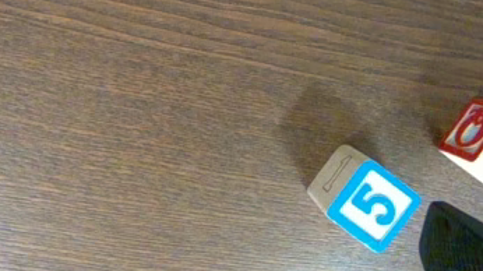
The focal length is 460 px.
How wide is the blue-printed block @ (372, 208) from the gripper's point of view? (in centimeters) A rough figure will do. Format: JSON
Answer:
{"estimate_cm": 3}
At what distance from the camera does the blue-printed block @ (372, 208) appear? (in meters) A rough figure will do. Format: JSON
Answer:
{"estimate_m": 0.19}
